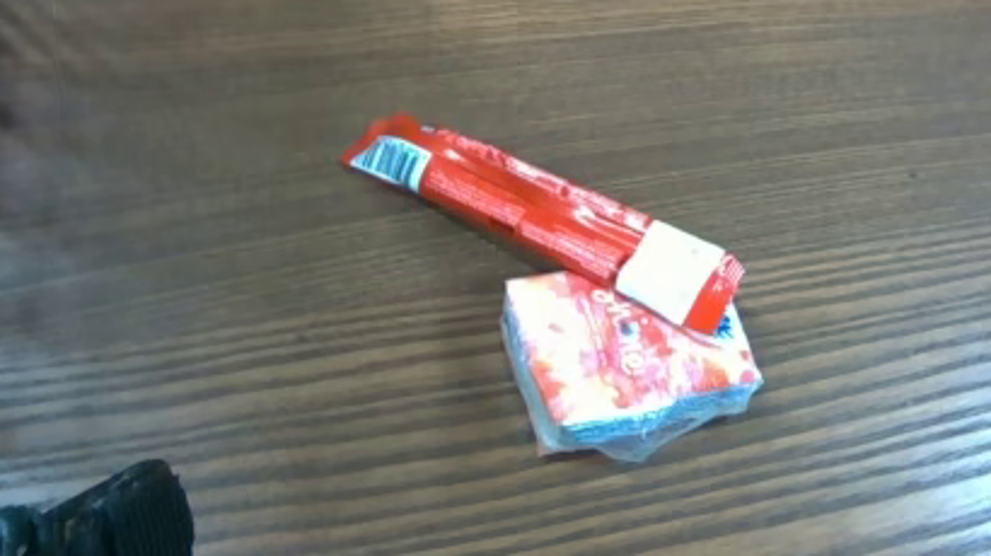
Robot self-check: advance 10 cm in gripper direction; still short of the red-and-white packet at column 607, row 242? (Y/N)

Y

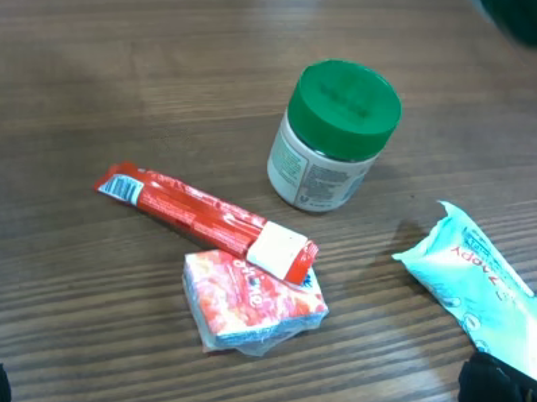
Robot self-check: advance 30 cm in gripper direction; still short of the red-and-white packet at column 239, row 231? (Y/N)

N

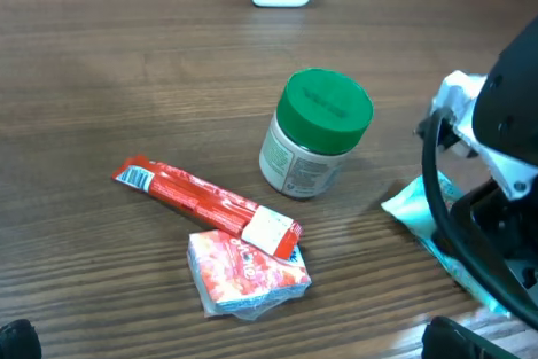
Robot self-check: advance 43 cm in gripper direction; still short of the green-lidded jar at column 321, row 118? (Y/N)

N

